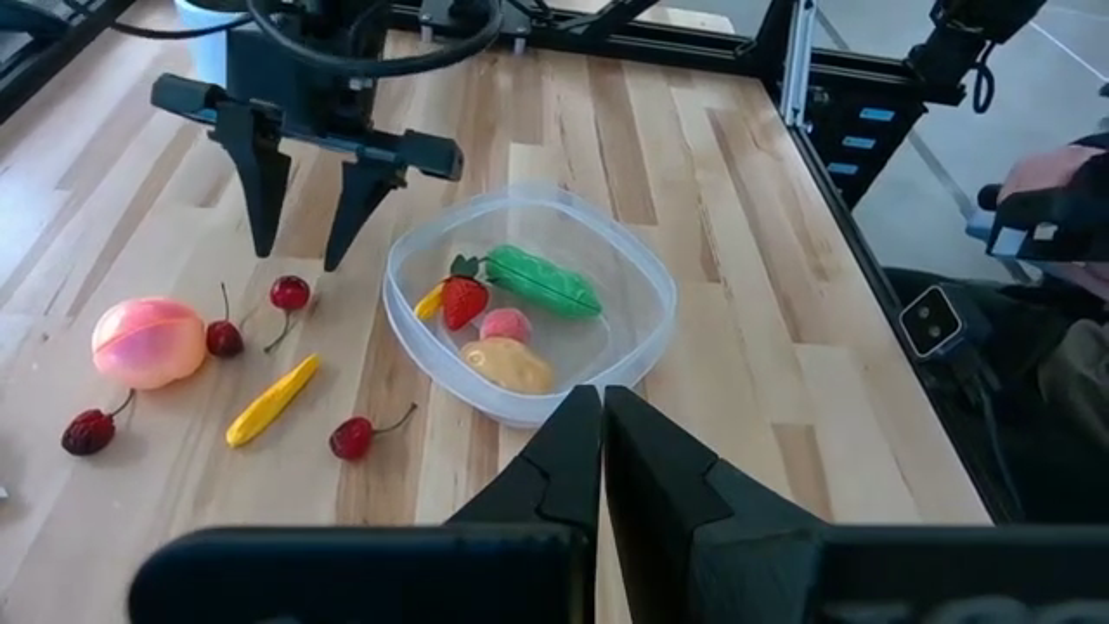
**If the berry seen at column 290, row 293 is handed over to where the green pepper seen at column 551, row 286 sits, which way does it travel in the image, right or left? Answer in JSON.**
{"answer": "right"}

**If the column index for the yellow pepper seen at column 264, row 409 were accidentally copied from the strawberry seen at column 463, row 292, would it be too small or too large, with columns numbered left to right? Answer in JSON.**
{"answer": "too large"}

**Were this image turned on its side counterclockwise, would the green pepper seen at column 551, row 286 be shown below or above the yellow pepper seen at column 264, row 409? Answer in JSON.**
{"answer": "above"}

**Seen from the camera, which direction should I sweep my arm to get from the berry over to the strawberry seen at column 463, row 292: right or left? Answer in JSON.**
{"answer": "right"}

